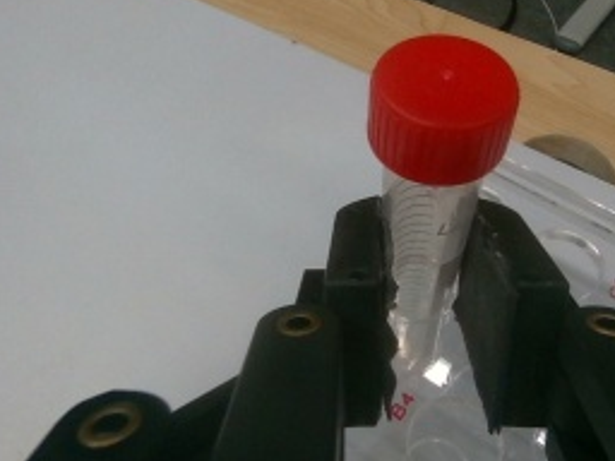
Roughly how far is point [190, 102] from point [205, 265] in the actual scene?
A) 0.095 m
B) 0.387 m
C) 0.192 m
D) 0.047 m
A

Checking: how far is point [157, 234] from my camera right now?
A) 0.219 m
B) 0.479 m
A

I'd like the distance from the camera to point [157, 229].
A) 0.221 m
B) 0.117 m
A

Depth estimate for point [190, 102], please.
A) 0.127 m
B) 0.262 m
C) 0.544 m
B

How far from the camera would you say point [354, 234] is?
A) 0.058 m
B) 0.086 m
B

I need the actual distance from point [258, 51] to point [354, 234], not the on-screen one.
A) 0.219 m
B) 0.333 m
A

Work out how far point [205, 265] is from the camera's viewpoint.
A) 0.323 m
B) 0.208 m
B

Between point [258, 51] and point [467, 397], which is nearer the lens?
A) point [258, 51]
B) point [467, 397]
B

